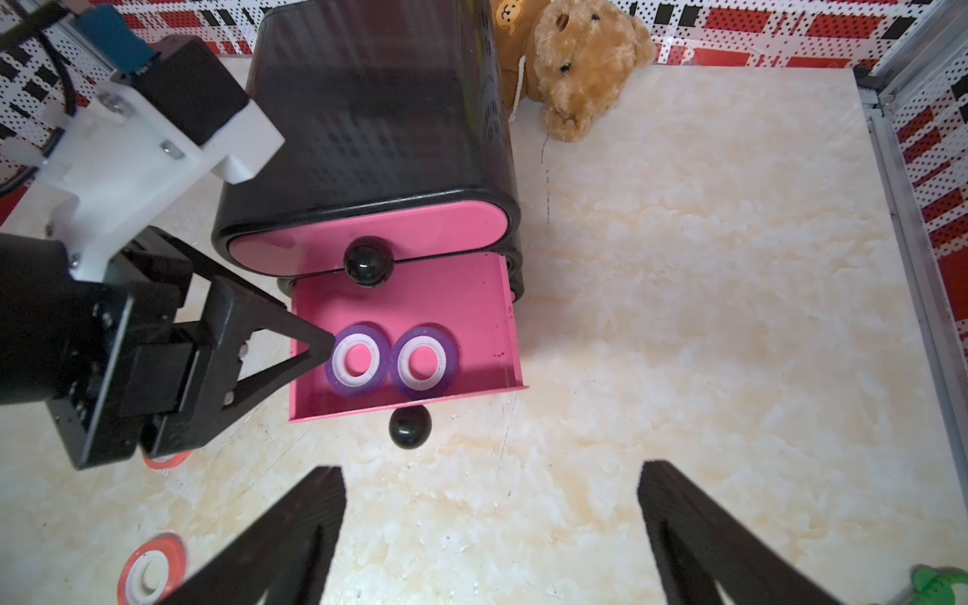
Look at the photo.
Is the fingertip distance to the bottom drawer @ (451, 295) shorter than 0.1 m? no
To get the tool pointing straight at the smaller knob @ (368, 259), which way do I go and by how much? left: 0.07 m, then up: 0.02 m
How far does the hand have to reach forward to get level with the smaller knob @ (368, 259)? around 0.13 m
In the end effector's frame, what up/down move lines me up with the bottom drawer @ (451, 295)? down: 0.03 m
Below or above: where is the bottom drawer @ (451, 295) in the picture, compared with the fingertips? above
